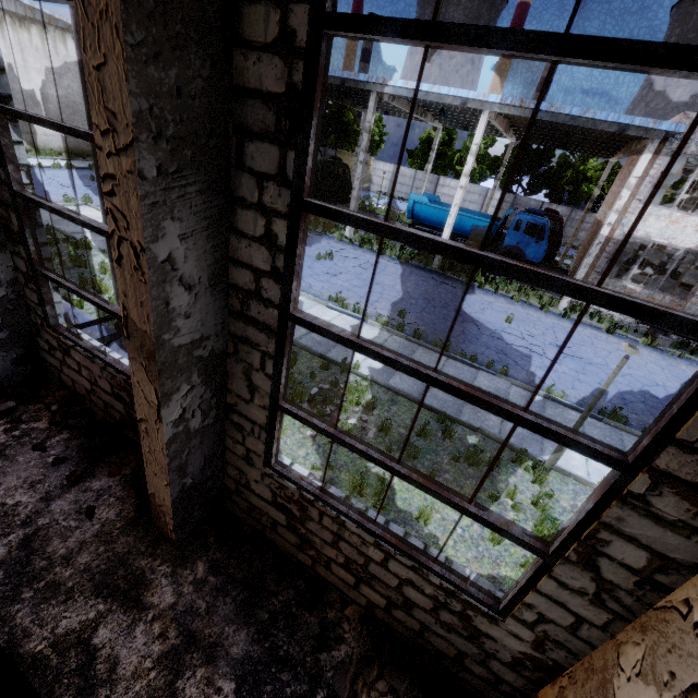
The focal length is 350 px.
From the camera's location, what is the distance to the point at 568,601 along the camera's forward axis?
9.31ft

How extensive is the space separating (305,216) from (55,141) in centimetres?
3513

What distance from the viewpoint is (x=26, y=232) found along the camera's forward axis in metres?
4.90

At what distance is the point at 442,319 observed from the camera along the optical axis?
13961mm

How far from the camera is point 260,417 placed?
3.87 m

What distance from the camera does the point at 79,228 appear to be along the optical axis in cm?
1452

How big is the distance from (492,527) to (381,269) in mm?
15973

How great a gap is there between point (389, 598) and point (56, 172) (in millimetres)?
29534

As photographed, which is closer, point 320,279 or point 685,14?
point 320,279

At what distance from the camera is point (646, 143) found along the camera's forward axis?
15000 mm

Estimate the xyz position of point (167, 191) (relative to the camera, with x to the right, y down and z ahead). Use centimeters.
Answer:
(-127, -110, 243)

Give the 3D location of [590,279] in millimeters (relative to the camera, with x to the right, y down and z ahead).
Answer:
(12611, -3615, 18219)

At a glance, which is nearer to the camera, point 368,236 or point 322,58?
point 322,58

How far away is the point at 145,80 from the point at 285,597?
17.0 ft

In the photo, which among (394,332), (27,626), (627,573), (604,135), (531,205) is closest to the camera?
(627,573)

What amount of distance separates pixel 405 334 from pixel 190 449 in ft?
30.3

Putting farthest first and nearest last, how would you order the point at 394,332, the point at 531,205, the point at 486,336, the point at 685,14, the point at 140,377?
the point at 685,14 > the point at 531,205 > the point at 486,336 > the point at 394,332 > the point at 140,377

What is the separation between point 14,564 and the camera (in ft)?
13.1

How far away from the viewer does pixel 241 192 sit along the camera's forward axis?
2861mm

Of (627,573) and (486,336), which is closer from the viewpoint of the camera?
(627,573)

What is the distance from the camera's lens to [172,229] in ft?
8.48

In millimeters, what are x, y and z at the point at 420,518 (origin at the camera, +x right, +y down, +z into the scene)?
(1237, 2937, 6043)

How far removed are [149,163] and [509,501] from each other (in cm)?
759
